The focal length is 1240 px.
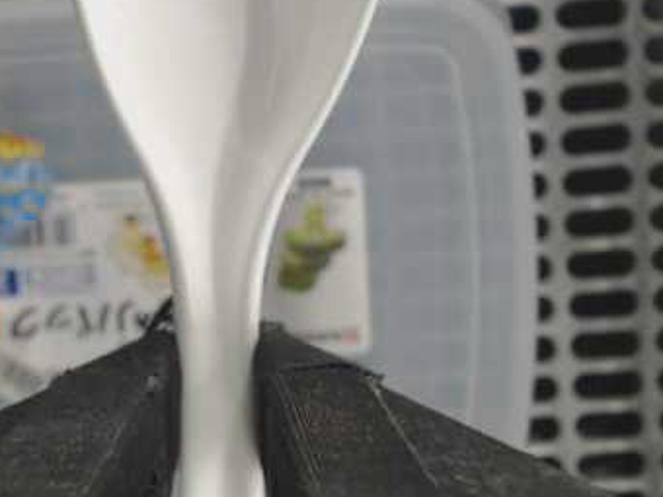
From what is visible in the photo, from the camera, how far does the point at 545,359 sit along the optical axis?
0.454 metres

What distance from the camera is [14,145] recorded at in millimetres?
329

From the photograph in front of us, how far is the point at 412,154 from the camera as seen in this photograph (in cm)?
36.1

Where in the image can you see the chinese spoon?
(227, 22)

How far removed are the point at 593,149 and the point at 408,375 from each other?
0.443 feet

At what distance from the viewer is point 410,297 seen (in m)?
0.363

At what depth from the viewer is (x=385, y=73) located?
0.359m

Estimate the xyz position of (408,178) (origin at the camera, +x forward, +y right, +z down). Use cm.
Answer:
(36.1, 2.2, -2.0)

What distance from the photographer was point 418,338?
0.364 m

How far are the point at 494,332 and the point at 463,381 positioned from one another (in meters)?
0.017

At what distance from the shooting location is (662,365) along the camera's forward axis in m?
0.454

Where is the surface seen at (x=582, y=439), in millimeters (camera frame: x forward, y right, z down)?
(456, 91, 70)

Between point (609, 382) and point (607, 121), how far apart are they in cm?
9.4

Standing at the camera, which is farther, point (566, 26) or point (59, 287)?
point (566, 26)

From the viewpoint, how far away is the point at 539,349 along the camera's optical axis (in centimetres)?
45.4

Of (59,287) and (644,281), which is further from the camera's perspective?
(644,281)

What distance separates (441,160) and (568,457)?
0.147m
